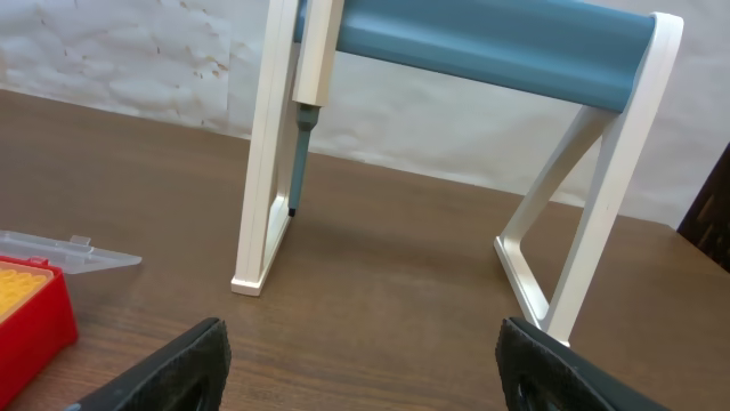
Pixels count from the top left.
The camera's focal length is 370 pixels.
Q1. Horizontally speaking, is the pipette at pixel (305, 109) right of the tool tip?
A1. no

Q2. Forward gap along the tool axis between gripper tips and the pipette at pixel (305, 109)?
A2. The pipette at pixel (305, 109): 188 mm.

